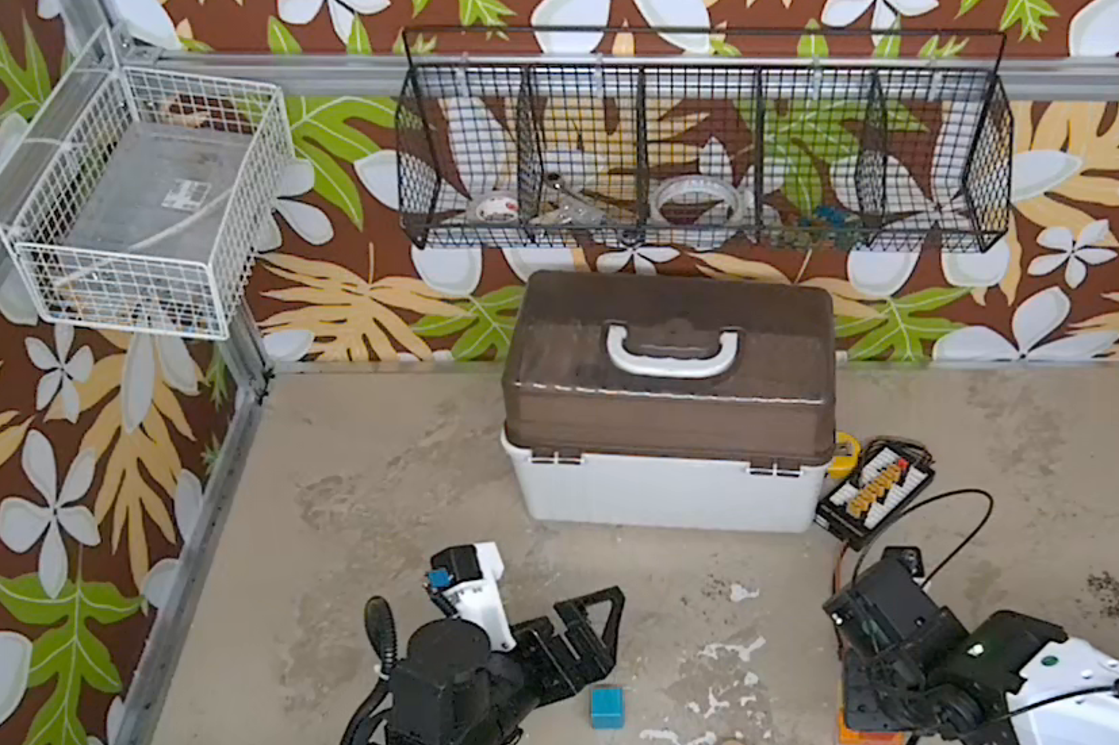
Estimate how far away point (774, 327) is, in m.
0.962
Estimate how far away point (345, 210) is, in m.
1.089
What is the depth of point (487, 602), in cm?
77.9
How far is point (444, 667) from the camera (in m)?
0.660
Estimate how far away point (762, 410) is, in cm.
90.4
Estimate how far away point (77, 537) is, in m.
0.909
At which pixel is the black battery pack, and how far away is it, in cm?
(891, 473), 110.1 cm
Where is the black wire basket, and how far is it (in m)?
(535, 149), 0.996 m
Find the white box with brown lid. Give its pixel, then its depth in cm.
(628, 399), 91.3 cm
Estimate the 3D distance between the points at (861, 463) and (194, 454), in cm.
76.3
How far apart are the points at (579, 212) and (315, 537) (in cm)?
45.4
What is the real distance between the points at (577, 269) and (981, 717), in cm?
73.2
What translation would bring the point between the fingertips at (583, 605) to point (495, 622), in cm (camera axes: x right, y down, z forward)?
-6.0, 0.2, -8.8
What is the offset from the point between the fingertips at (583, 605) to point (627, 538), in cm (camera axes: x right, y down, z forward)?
2.7, -4.2, 21.4
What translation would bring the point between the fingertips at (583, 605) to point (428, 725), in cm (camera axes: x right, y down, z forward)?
-8.2, 5.0, -21.1
